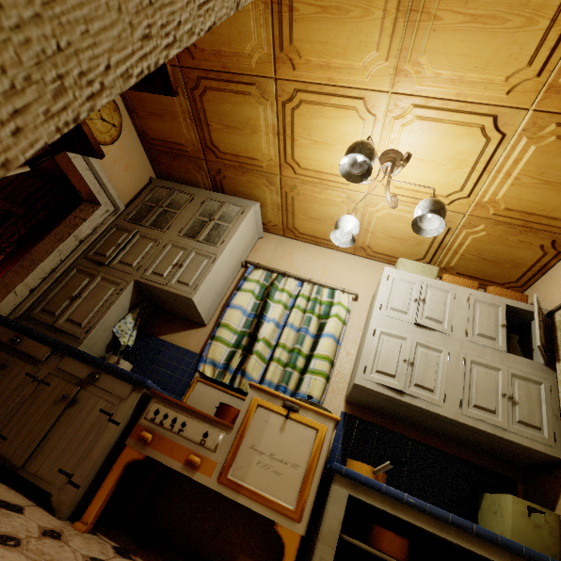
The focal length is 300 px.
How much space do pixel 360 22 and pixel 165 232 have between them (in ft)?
7.53

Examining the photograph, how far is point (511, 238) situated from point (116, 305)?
3.40m

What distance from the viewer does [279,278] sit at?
317cm

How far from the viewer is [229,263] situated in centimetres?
304

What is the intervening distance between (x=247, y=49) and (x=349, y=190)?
1.34m

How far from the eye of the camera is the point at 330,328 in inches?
108

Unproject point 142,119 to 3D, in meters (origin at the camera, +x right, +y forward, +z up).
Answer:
(-1.38, 3.05, 1.61)

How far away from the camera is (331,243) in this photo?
340cm

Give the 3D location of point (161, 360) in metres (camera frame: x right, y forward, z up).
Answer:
(-1.10, 2.75, -0.74)

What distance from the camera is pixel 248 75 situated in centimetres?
233

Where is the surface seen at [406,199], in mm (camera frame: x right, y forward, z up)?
(1085, 2633, 701)

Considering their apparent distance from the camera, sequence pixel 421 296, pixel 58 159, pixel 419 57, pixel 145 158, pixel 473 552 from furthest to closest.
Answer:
pixel 145 158 → pixel 58 159 → pixel 421 296 → pixel 419 57 → pixel 473 552

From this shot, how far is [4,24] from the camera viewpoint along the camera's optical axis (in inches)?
13.3

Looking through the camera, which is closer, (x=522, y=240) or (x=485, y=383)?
(x=485, y=383)

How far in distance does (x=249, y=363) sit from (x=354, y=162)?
178cm

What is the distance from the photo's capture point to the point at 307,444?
1.76 m

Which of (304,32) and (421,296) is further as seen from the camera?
(421,296)

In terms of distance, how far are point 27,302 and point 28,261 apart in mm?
373

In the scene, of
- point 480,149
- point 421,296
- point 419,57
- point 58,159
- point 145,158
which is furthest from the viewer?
point 145,158

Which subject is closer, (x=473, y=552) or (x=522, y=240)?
(x=473, y=552)

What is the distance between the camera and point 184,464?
1736mm

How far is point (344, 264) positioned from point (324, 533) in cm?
240

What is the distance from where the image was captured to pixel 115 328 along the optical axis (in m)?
2.63
